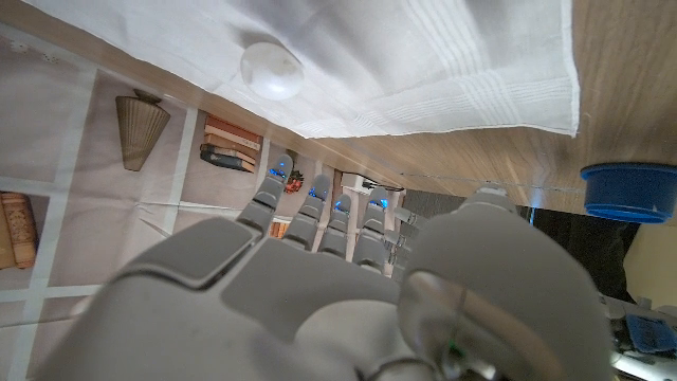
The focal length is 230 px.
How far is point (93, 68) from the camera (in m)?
0.376
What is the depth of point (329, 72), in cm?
22.8
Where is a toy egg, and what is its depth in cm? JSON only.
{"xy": [273, 69], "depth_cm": 19.8}
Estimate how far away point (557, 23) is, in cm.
12.2
